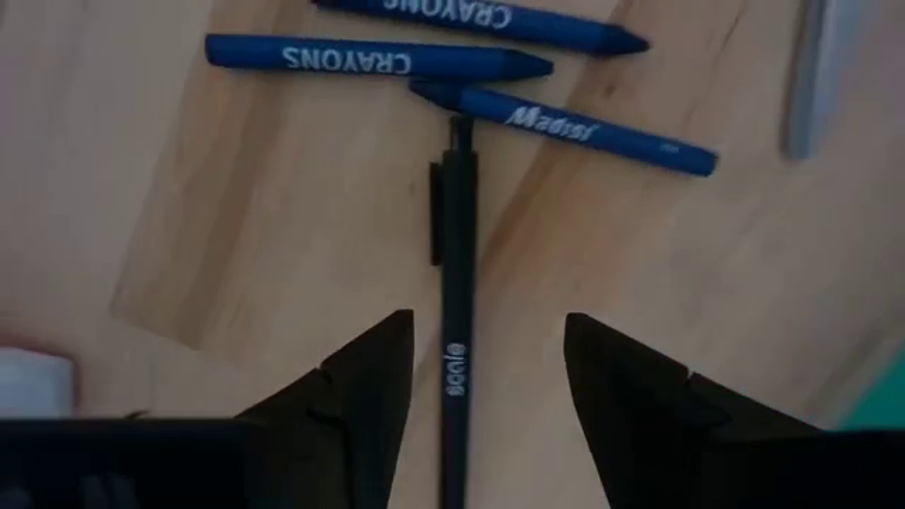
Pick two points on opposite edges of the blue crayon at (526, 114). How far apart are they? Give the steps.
Physical size ≈ 9.0 cm
Endpoints: (410, 84), (715, 165)
Apparent size = √((715 − 410)² + (165 − 84)²) = 316 px
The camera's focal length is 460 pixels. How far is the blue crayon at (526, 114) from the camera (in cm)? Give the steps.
Distance from the camera = focal length × physical size ÷ apparent size = 460 × 9.0 ÷ 316 = 13.1 cm
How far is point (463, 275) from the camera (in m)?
0.14
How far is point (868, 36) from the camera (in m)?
0.13
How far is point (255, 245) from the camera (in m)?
0.14
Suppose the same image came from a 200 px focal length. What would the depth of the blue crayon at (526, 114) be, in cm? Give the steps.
Distance from the camera = focal length × physical size ÷ apparent size = 200 × 9.0 ÷ 316 = 5.7 cm
